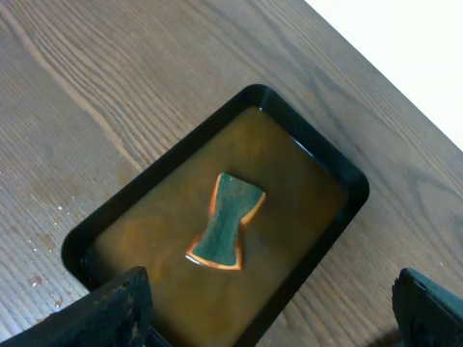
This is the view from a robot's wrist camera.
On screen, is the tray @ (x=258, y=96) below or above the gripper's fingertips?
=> Above.
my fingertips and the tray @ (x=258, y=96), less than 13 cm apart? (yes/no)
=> No.
